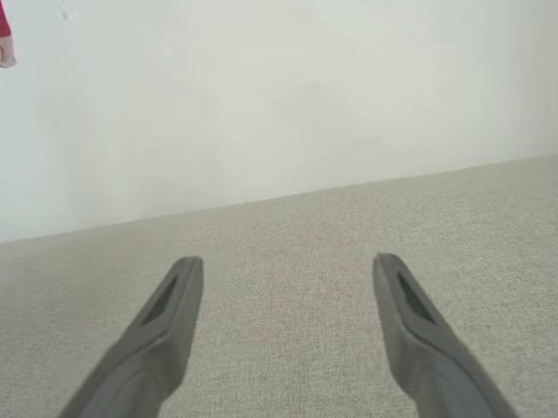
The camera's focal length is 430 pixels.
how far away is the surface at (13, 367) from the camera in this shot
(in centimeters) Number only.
29.6

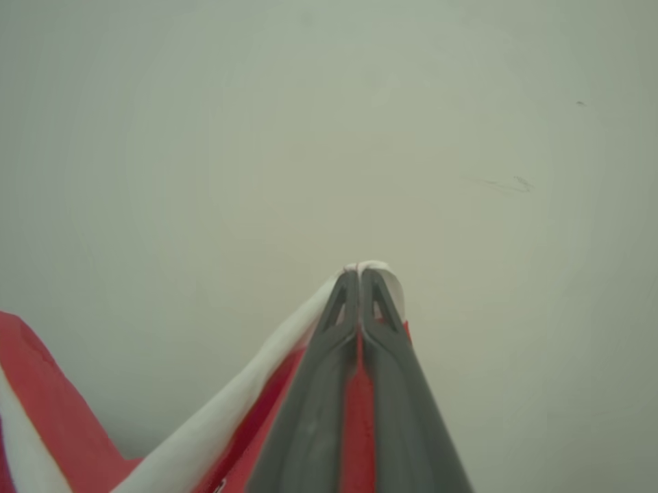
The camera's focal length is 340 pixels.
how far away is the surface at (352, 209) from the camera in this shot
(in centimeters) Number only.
47.8

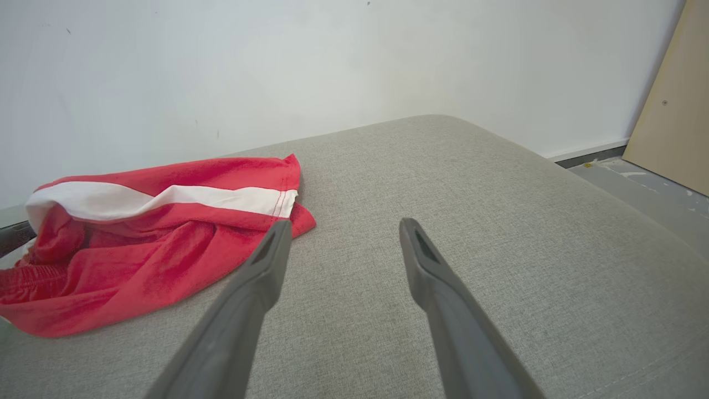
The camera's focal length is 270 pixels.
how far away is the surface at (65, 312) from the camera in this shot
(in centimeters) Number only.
19.9

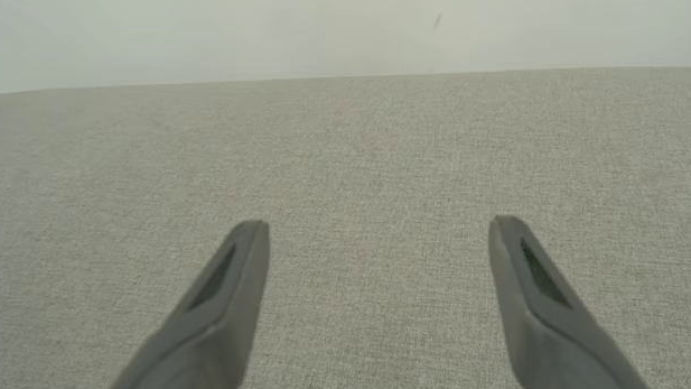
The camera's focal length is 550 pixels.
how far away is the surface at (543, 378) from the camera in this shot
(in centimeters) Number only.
7.8

